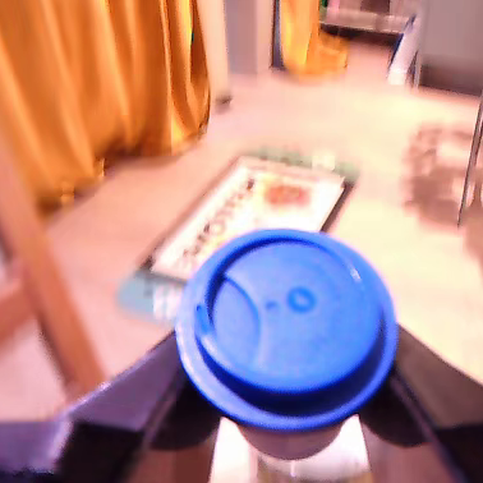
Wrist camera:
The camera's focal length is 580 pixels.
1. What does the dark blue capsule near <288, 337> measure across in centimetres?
3.5
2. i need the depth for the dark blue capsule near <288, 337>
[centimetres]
9.3
